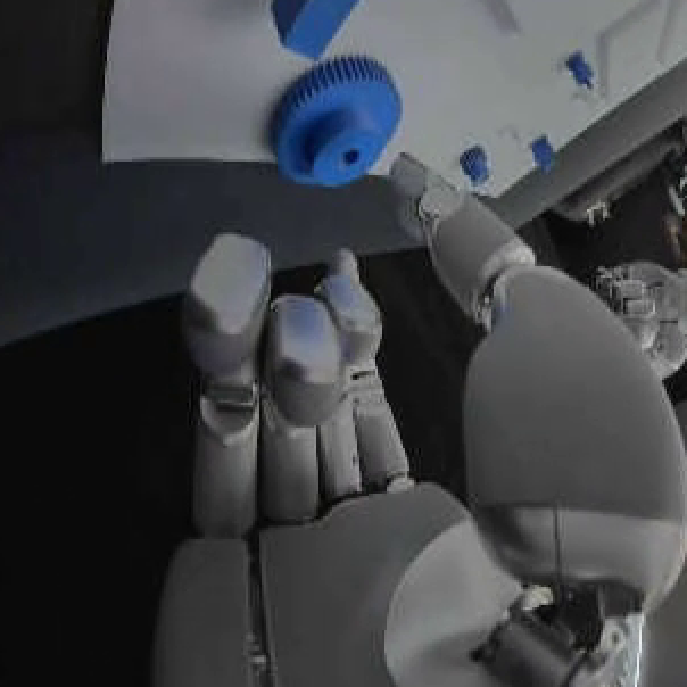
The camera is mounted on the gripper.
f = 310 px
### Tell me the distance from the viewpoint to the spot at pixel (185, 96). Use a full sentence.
The spot at pixel (185, 96) lies at roughly 8.9 centimeters from the camera.

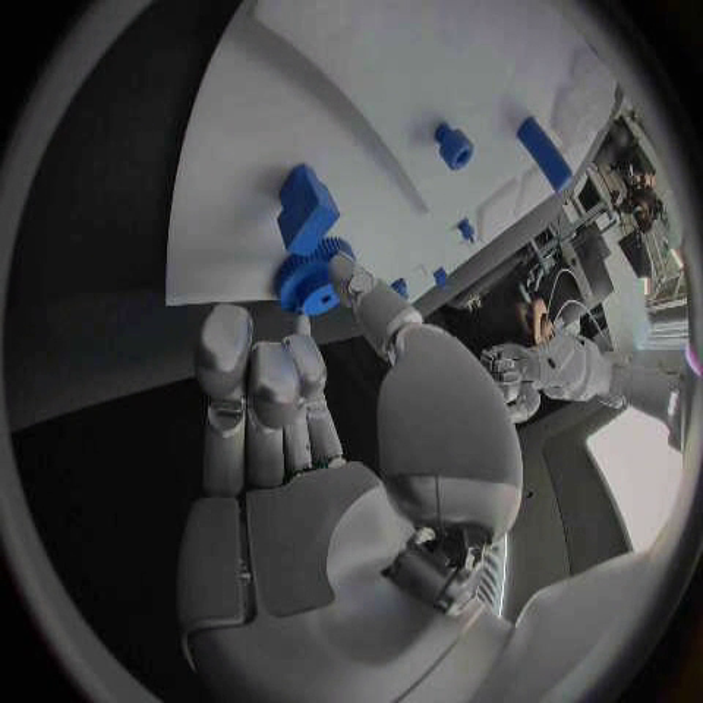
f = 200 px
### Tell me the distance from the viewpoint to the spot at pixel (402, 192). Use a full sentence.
The spot at pixel (402, 192) lies at roughly 10.6 centimeters from the camera.

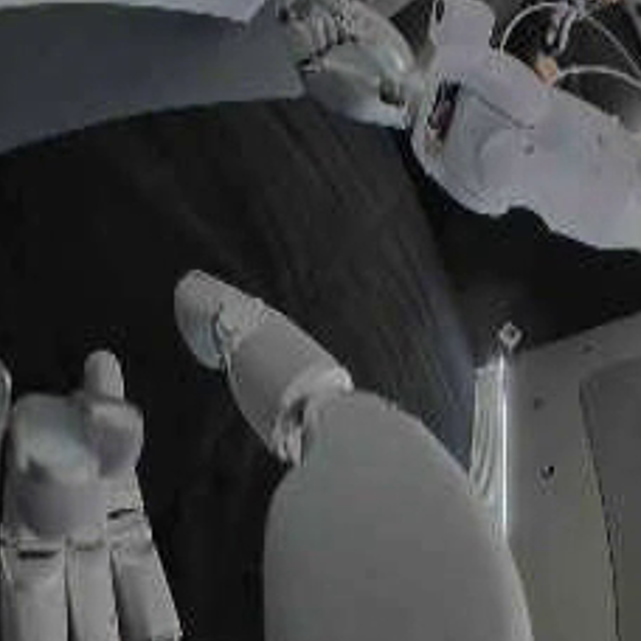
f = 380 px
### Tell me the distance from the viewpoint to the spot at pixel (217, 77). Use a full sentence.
The spot at pixel (217, 77) lies at roughly 47.3 centimeters from the camera.

